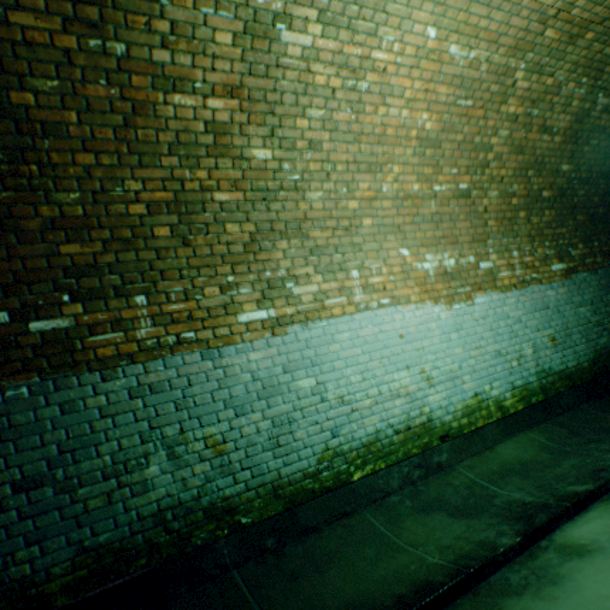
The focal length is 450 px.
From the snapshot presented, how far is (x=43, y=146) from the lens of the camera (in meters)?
3.72

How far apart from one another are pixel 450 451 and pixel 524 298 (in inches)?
106

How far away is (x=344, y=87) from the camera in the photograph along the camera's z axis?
464cm

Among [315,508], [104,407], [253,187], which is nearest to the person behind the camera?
[104,407]

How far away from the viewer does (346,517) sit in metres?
3.93

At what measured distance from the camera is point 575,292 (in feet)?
22.2

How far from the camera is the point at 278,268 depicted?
4.62m

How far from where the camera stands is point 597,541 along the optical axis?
9.54 feet

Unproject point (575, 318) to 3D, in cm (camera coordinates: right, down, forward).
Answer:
(419, 21, 661)

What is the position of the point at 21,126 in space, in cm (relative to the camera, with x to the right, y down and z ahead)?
(-195, -121, 363)

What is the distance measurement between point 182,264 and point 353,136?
2.22 m

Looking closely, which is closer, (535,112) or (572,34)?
(572,34)

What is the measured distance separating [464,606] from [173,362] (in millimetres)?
2907

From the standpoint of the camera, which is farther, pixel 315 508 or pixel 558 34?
pixel 558 34

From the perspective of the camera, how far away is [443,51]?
192 inches

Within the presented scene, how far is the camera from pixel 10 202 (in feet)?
12.1

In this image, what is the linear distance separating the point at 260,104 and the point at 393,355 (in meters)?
2.75

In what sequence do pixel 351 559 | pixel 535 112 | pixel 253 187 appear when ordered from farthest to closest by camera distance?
pixel 535 112 > pixel 253 187 > pixel 351 559

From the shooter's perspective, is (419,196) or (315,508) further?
(419,196)

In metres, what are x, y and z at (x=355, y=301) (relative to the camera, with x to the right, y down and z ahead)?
(0.57, -0.02, 4.93)

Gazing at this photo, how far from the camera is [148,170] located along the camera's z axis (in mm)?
4081

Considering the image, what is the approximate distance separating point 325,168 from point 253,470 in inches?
121

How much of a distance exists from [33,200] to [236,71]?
1891 mm
